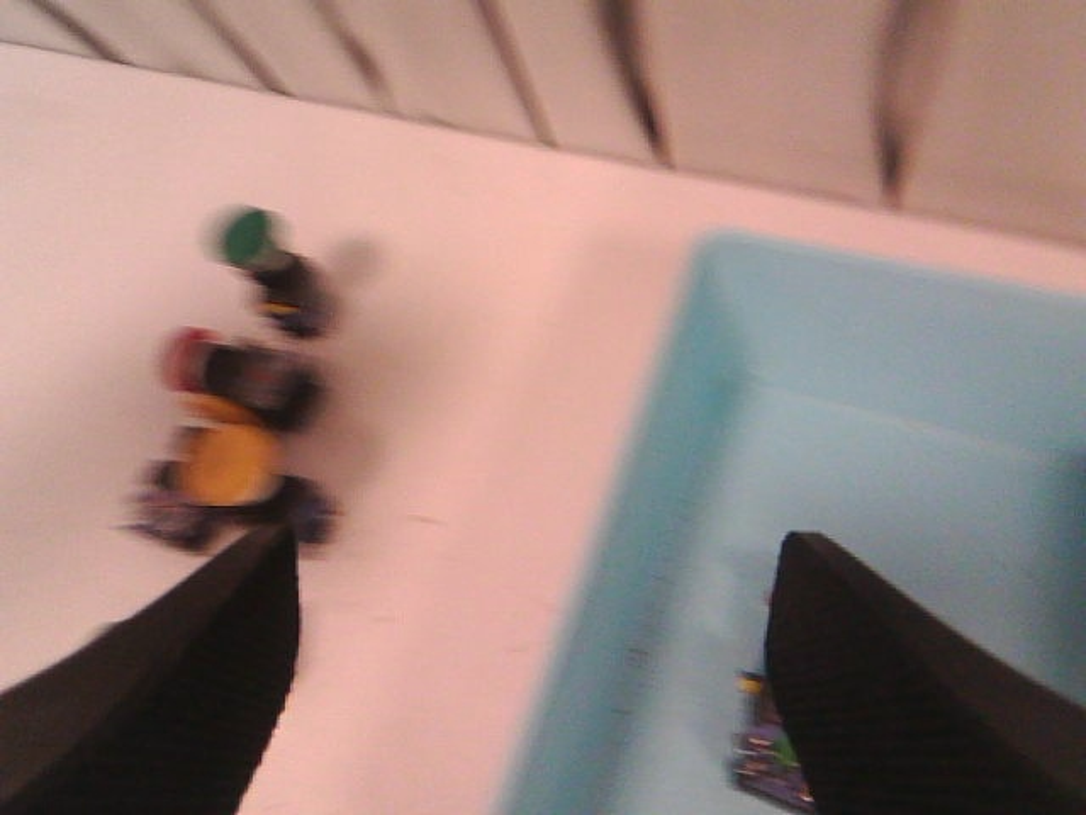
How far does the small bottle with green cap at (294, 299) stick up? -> 2.9 in
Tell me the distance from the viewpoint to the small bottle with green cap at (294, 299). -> 17.9 in
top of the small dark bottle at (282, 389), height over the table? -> 1.3 in
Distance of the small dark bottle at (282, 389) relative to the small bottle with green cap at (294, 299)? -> 1.9 in
